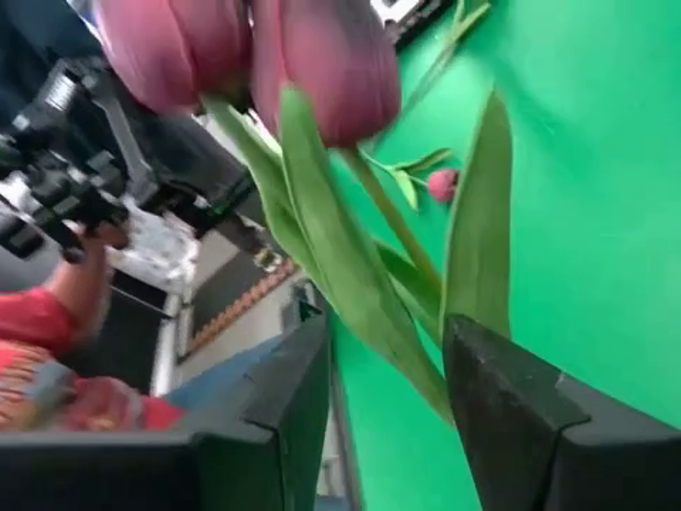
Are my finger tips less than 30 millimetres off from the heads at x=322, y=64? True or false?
False
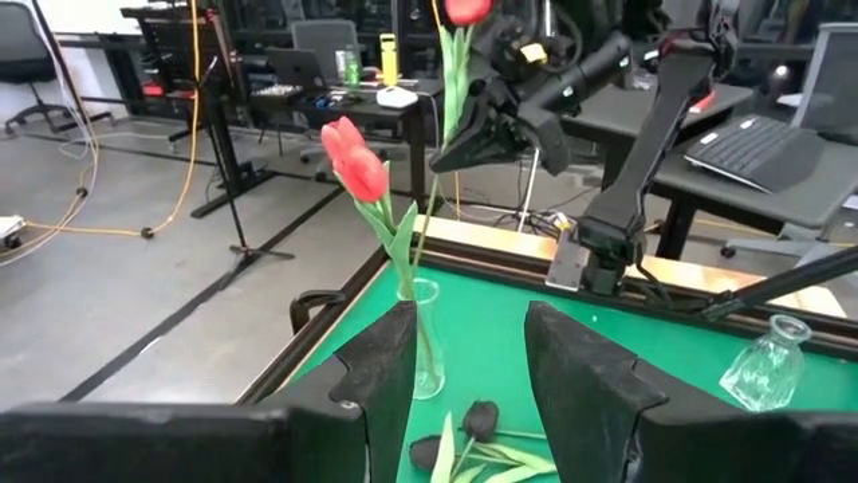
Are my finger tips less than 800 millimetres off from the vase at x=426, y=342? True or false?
True
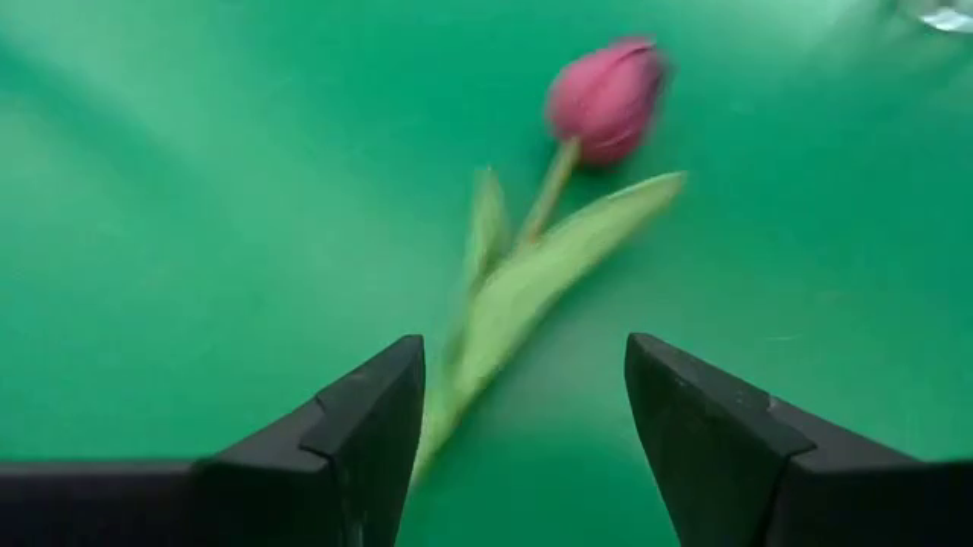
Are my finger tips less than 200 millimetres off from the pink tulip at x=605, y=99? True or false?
True
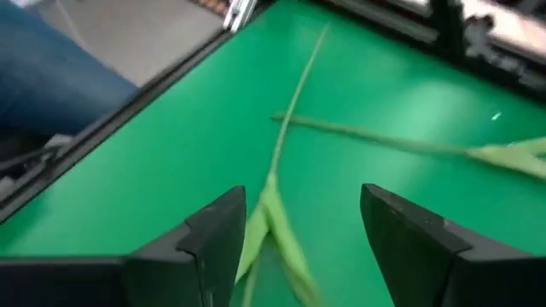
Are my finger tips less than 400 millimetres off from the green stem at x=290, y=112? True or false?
True
